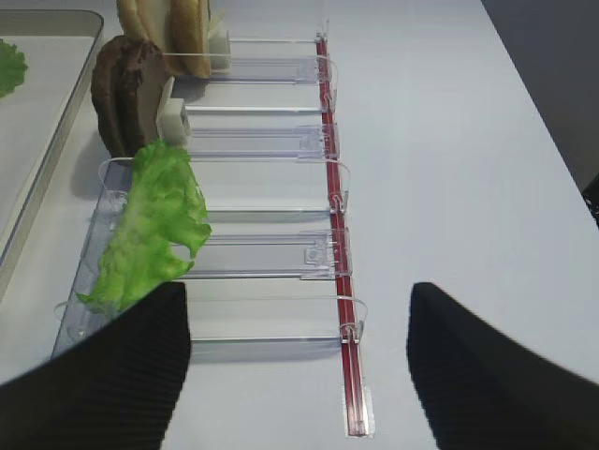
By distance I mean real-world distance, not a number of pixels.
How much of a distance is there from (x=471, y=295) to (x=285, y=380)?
141 mm

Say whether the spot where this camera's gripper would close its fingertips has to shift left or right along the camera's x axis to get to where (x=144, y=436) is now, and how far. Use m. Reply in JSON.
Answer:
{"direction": "left", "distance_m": 0.031}

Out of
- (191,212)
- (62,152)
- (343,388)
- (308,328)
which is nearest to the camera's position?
(191,212)

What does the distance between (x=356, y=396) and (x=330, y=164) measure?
0.623 feet

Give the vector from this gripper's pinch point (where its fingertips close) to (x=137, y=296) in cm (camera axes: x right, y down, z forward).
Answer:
(-8.6, 2.0, 11.9)

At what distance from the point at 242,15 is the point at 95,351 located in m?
0.509

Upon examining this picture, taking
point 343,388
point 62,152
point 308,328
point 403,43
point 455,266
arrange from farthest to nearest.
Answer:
point 403,43 > point 62,152 > point 455,266 > point 308,328 > point 343,388

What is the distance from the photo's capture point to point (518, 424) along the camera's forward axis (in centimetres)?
6.5

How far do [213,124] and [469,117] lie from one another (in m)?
0.239

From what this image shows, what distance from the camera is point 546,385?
70 millimetres

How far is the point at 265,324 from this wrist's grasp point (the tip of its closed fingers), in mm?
188

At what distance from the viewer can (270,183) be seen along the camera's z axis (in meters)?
0.376

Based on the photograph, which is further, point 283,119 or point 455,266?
point 283,119

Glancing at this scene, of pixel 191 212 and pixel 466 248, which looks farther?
pixel 466 248

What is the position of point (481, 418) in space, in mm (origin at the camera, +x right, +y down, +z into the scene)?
(30, 35, 78)

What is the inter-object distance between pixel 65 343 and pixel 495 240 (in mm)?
307

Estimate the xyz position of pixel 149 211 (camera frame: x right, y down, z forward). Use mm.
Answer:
(-88, 0, 265)

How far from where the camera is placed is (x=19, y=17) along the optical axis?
479 mm

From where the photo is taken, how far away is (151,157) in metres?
0.281

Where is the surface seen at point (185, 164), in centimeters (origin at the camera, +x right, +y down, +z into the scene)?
(-6.8, -2.7, 26.7)

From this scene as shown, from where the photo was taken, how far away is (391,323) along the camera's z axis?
1.002ft

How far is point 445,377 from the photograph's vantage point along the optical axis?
0.096 meters

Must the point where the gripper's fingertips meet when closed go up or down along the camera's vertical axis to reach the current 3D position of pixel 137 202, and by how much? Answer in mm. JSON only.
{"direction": "up", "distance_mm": 30}

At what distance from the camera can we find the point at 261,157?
39.3 centimetres

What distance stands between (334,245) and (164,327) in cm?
24.7

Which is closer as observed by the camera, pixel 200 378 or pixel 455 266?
pixel 200 378

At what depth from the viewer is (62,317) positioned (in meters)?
0.300
